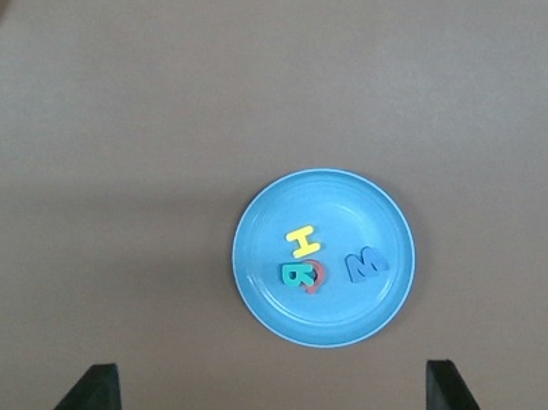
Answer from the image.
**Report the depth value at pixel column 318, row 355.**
roughly 60.3 cm

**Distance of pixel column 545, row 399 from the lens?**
roughly 57.2 cm

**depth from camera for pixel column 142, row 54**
roughly 59.0 cm

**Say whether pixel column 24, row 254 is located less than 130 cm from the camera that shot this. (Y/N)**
Y

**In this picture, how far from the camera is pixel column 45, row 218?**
roughly 63.0 cm

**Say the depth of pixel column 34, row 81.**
roughly 61.2 cm

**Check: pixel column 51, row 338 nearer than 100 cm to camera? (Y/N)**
Y

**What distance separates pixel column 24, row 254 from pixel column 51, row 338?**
roughly 10.5 cm

